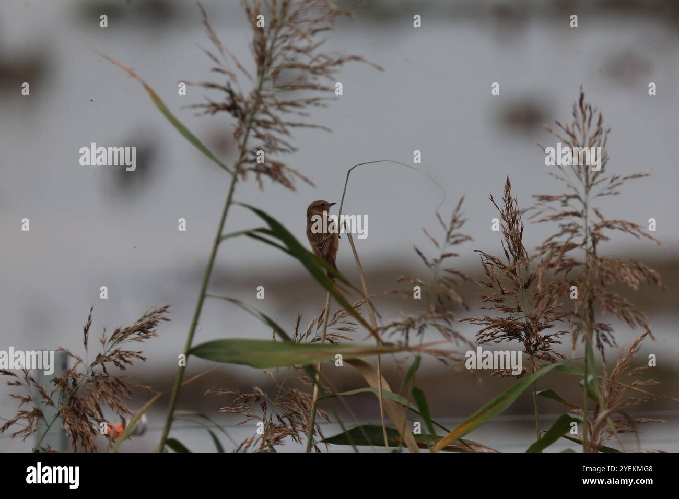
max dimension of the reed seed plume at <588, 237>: 0.4 m.
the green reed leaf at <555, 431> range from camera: 1.2 m.
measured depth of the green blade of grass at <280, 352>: 1.1 m.
